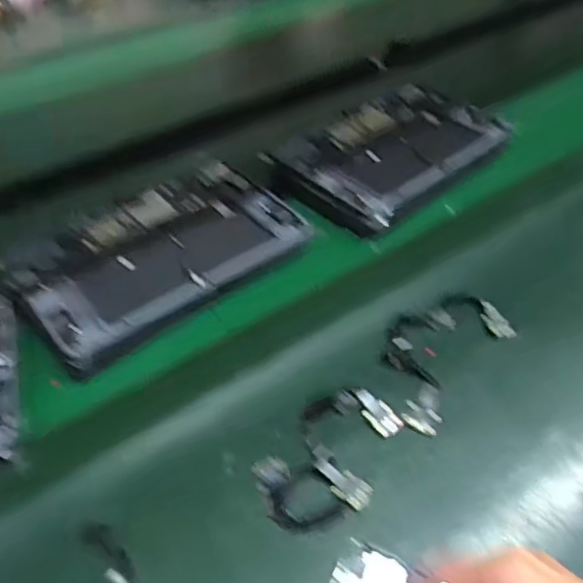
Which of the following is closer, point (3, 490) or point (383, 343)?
point (3, 490)

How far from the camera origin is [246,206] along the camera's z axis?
1.943 feet

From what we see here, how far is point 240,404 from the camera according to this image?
17.82 inches

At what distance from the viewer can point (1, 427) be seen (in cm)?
41.3

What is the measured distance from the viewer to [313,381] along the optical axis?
468 millimetres

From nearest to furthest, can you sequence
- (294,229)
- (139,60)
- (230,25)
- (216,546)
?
(216,546), (294,229), (139,60), (230,25)

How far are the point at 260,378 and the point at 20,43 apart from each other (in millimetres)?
854

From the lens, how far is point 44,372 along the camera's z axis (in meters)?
0.468

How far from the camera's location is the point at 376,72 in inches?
33.24

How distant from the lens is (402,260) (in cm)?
55.2

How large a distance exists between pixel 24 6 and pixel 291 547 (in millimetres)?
1030

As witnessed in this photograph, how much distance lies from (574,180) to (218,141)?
457 mm

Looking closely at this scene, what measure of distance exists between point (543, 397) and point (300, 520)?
21.0 centimetres

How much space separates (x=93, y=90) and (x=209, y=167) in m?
0.380

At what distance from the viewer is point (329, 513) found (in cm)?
39.5

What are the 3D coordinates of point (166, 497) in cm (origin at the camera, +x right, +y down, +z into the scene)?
(-8.5, 14.0, 39.4)

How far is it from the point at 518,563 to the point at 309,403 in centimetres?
20.0

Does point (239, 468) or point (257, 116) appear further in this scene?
point (257, 116)

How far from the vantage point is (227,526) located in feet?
1.267

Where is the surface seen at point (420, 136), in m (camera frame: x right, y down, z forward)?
(0.149, -0.179, 0.674)

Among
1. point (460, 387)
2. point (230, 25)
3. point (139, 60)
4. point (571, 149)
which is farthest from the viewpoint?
point (230, 25)

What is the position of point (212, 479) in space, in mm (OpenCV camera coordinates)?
(-55, 131, 405)
